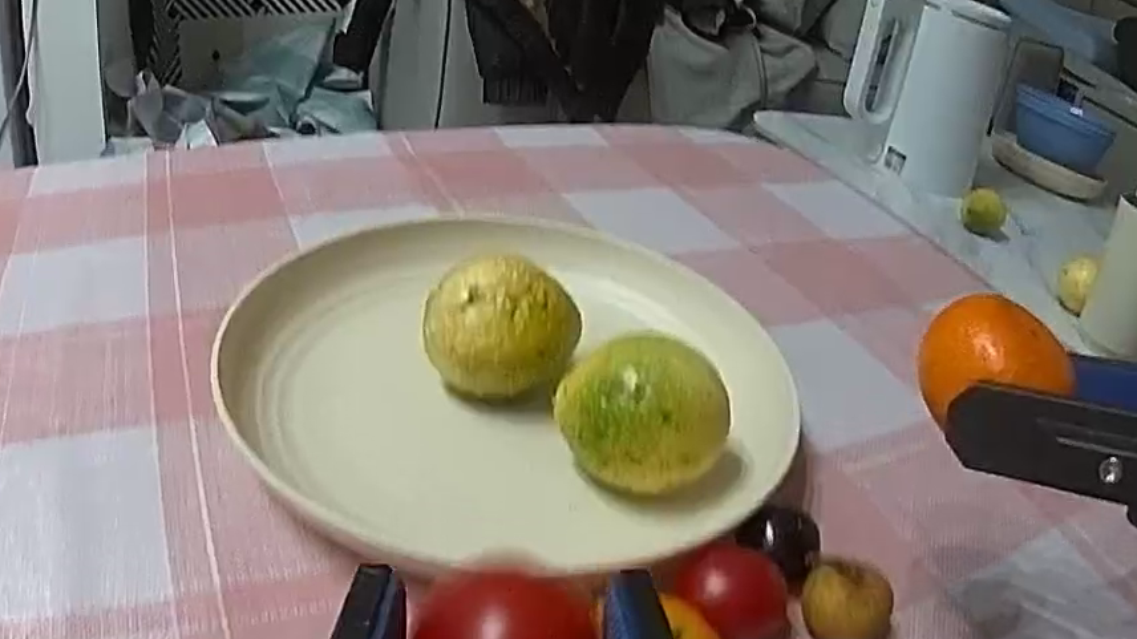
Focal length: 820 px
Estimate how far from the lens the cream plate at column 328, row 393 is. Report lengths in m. approx. 0.283 m
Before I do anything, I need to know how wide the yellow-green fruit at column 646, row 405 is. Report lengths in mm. approx. 50 mm
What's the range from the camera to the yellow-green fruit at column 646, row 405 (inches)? approx. 9.1 in
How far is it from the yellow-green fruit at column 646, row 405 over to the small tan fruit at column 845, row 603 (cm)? approx. 8.1 cm
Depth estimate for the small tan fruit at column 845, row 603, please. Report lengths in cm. approx. 20.7 cm
